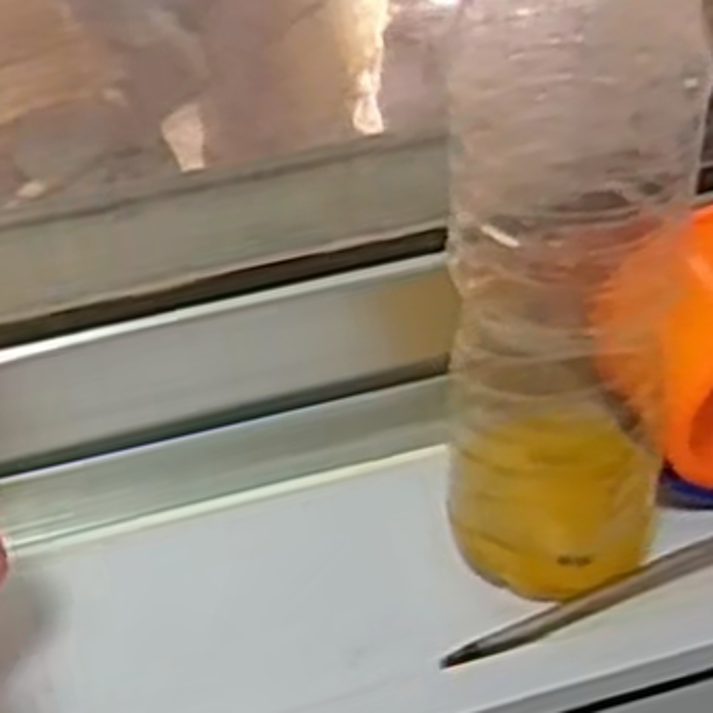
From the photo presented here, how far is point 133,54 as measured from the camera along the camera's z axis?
2.433 m

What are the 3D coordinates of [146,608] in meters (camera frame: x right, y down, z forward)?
(-0.065, 0.078, 0.467)

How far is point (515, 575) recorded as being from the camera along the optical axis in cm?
45.1

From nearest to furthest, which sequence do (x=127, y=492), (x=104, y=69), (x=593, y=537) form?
1. (x=593, y=537)
2. (x=127, y=492)
3. (x=104, y=69)

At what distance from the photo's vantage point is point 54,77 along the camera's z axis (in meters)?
2.432

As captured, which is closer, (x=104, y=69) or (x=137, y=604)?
(x=137, y=604)

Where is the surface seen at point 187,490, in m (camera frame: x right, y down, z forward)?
(-0.055, 0.044, 0.500)

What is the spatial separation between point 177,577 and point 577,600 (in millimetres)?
127

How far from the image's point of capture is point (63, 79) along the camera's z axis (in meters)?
2.436

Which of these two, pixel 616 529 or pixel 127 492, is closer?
pixel 616 529

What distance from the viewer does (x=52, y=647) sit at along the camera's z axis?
0.452m

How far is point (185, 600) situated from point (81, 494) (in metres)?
0.051

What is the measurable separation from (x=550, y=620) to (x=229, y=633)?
0.097 metres

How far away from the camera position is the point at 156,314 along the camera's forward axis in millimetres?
479

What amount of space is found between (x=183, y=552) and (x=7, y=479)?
6.0 cm

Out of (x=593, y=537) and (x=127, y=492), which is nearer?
(x=593, y=537)

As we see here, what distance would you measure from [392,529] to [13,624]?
0.405 ft

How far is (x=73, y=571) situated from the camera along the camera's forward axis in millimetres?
478

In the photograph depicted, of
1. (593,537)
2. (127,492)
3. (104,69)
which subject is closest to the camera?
(593,537)

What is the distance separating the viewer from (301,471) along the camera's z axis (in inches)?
19.64

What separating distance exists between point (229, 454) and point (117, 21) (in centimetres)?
200.5

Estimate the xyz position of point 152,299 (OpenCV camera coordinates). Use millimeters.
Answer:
(-63, -17, 476)

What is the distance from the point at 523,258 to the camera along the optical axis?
1.216ft
